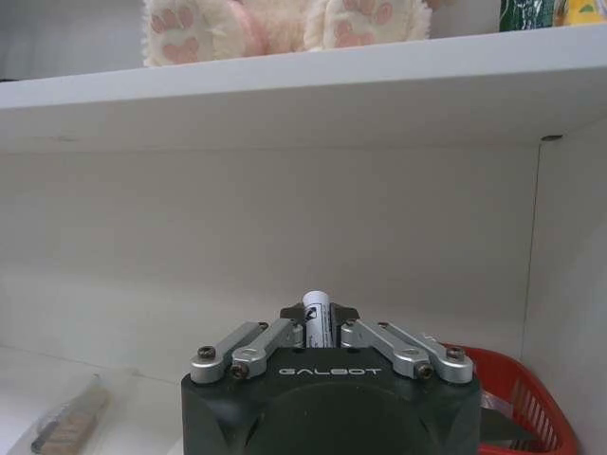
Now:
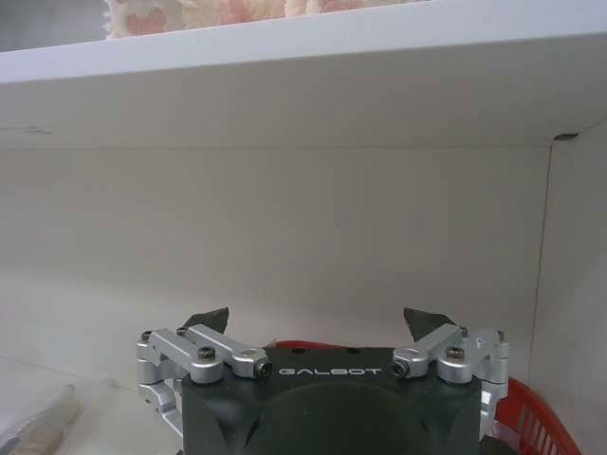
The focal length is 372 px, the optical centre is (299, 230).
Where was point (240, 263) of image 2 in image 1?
[254, 258]
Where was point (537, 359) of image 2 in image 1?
[529, 338]
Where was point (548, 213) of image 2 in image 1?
[538, 206]
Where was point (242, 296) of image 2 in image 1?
[256, 288]
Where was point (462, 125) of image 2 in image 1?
[458, 130]
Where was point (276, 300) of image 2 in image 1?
[288, 290]
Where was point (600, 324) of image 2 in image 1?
[580, 304]
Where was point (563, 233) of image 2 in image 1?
[551, 224]
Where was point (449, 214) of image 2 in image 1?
[447, 208]
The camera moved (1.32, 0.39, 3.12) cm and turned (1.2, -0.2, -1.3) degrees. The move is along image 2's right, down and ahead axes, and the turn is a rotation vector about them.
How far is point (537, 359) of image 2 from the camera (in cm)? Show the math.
Match in image 1: (529, 338)
Lens distortion: small
With the camera's turn undone = (529, 338) rotated by (-1.2, 0.2, 1.3) degrees = (530, 352)
Parallax in x = 530 - 537 = -7 px, too small to triangulate
Depth by eye ~ 32.6 cm
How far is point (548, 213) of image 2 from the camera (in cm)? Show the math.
Match in image 1: (538, 206)
Lens distortion: small
With the camera's turn undone = (538, 206) rotated by (-1.2, 0.2, 1.3) degrees = (540, 219)
Parallax in x = 540 - 548 = -8 px, too small to triangulate
Depth by eye ~ 32.7 cm
